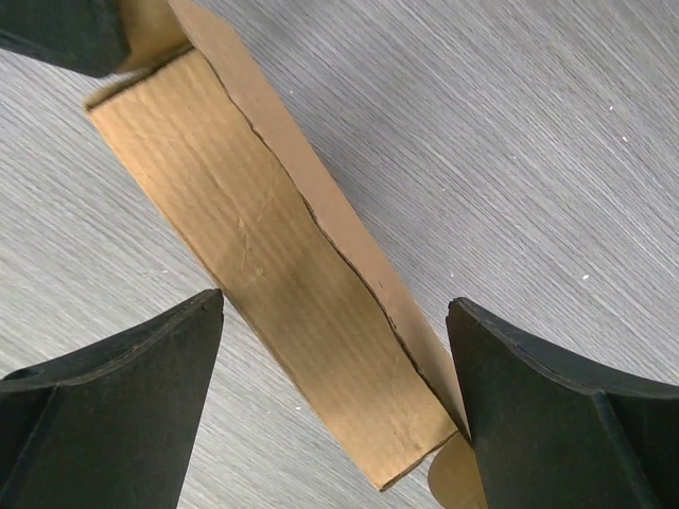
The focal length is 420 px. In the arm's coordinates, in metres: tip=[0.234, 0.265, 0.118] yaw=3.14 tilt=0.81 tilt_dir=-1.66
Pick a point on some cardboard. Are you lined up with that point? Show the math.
Cardboard: pixel (198, 127)
Spot straight below the gripper: (333, 304)
Error right in the image: about -0.042 m
Error up in the image: about 0.058 m
Image right, in the arm's axes = (cos(yaw), sin(yaw)) = (cos(3.14), sin(3.14)) = (-1.000, 0.002)
Image up, in the arm's axes = (-sin(yaw), cos(yaw)) = (-0.002, -1.000)
Move = error right * image right + error up * image up = -0.042 * (-1.000, 0.002) + 0.058 * (-0.002, -1.000) = (0.042, -0.058) m
Target = tip + move = (0.234, 0.265) + (0.042, -0.058) = (0.276, 0.207) m
Length of the move = sqrt(0.042^2 + (-0.058)^2) = 0.072 m
Lined up (within 0.02 m)? 0.072 >= 0.02, so no
